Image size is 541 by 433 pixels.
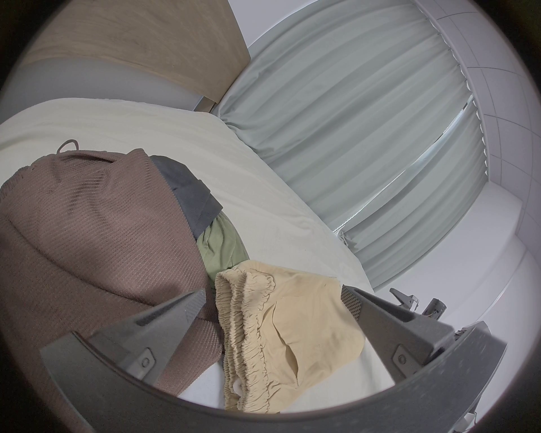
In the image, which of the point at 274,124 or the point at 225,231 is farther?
the point at 274,124

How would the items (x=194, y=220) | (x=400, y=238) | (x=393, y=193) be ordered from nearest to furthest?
(x=194, y=220) < (x=393, y=193) < (x=400, y=238)

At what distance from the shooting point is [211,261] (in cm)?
16.5

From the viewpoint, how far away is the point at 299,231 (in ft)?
1.870

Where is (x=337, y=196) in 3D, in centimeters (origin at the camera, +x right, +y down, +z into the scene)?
(56.9, -17.0, 116.5)

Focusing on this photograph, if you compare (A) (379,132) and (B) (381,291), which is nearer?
(A) (379,132)

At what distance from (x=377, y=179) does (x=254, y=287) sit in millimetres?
1353

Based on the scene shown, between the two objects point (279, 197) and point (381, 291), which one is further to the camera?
point (381, 291)

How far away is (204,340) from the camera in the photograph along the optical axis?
93mm

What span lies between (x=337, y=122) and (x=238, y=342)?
1.217 m

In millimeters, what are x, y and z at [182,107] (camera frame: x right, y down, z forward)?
(-462, -573, 582)

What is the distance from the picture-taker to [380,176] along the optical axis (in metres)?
1.021

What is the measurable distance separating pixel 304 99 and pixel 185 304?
1169mm

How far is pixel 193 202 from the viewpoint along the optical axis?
182 millimetres

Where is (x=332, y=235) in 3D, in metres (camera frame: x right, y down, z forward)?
(0.537, 0.157, 1.194)

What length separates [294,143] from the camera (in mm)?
996

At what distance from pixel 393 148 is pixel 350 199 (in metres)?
0.571

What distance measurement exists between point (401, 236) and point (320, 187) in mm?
1187

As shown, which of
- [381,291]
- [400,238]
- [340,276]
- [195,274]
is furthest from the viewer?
[381,291]

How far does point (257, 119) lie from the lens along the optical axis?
0.897 meters

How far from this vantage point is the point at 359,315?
0.068 meters

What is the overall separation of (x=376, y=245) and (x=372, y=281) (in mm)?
612

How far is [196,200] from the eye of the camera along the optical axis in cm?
18.9
